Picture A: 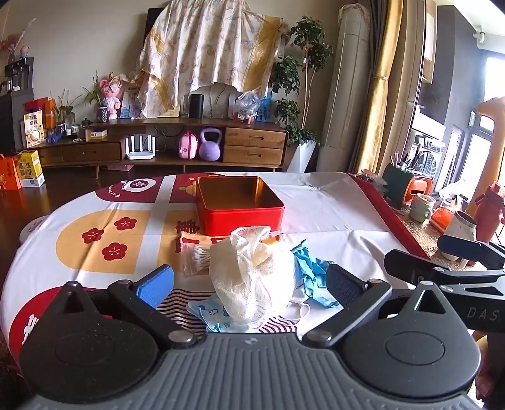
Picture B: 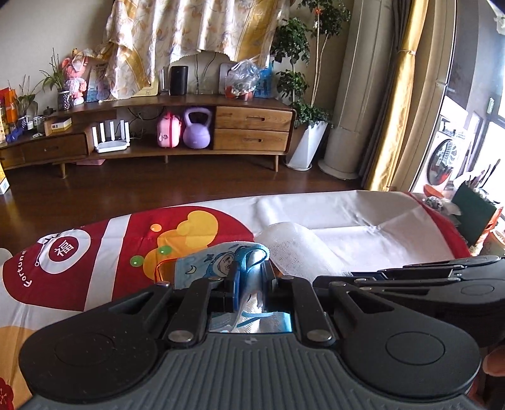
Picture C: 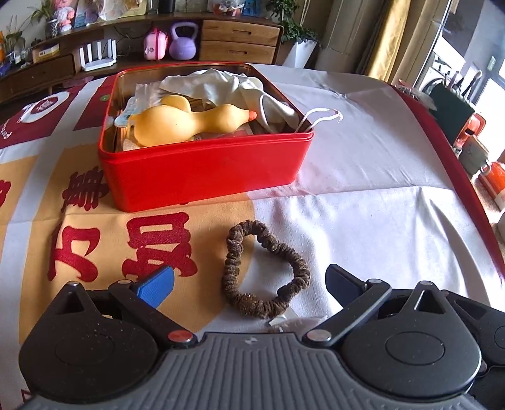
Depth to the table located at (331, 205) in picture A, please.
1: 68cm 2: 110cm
1
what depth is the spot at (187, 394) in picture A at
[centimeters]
4cm
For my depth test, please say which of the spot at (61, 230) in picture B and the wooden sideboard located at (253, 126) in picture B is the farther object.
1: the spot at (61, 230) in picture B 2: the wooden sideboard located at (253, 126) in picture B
2
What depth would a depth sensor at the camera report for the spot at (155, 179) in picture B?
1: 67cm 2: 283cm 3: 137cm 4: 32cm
3
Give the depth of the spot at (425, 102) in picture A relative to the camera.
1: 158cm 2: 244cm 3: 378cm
1
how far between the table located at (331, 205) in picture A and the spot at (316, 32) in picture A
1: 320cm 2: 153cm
2
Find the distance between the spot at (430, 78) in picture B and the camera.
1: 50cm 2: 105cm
2
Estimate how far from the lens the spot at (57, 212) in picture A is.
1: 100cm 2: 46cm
2
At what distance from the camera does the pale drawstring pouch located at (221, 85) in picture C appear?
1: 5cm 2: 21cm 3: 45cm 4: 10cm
2
